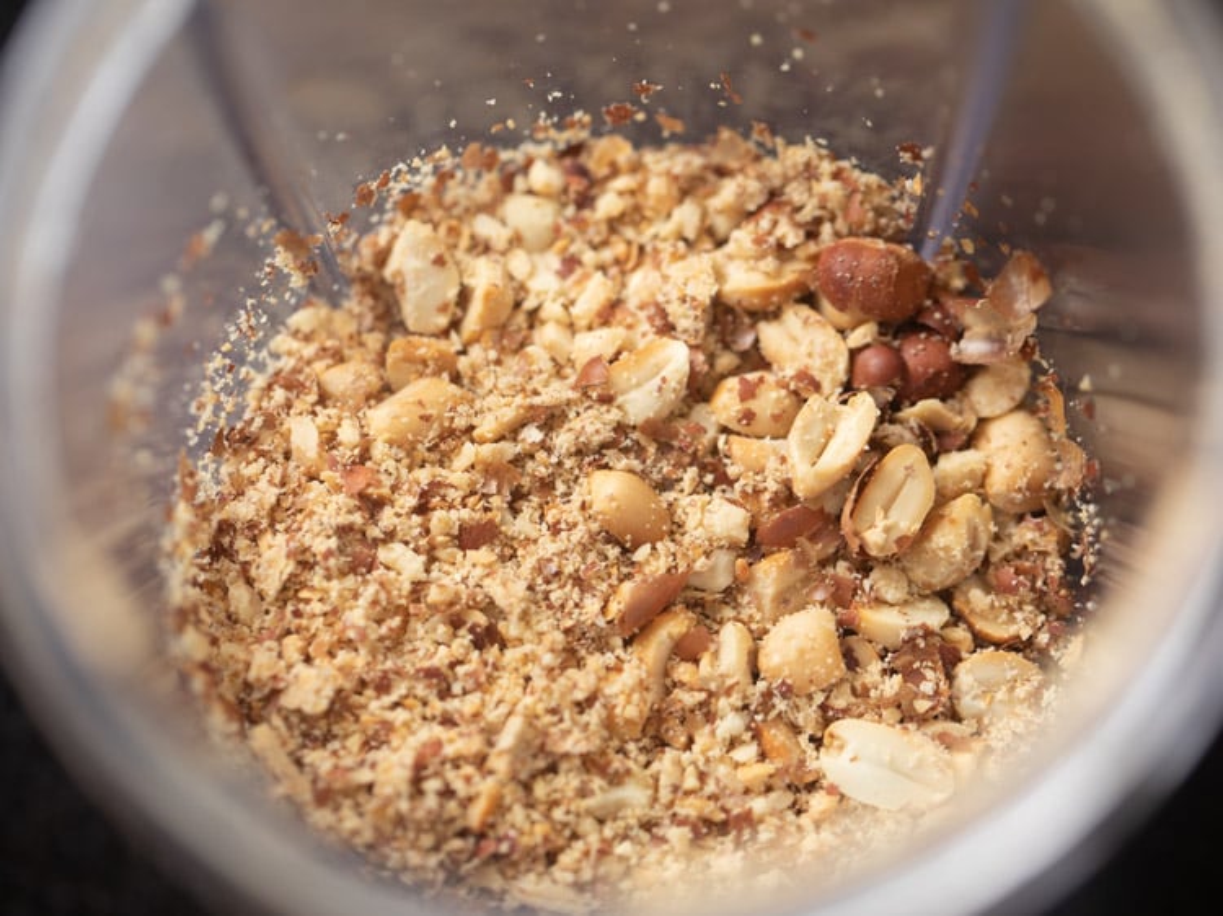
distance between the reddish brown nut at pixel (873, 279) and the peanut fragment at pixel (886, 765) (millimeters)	52
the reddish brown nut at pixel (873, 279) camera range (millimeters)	200
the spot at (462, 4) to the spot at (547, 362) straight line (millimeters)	39
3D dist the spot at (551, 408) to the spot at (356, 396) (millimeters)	21
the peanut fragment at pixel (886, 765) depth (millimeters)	189
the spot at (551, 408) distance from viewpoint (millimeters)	199
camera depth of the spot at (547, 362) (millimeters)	202
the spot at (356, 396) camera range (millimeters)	200
